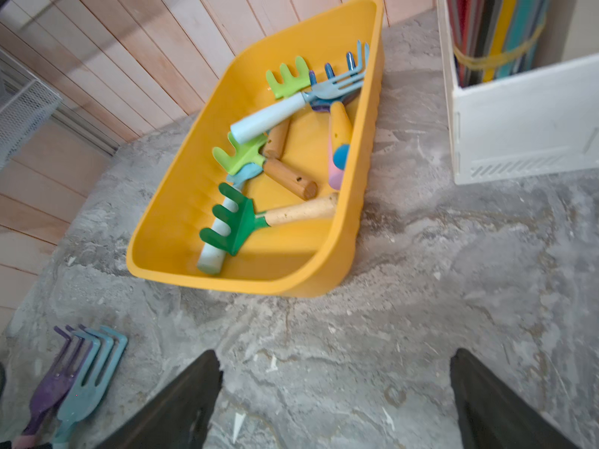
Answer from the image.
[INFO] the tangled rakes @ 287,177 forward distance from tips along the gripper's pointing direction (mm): 215
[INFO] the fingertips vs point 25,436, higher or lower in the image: higher
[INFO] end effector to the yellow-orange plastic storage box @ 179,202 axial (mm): 214
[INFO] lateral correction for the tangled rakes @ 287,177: left
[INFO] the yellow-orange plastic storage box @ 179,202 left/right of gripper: left
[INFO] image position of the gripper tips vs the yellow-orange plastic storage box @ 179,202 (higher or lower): lower
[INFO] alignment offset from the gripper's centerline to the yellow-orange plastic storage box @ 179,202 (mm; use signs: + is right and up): [-191, -28]
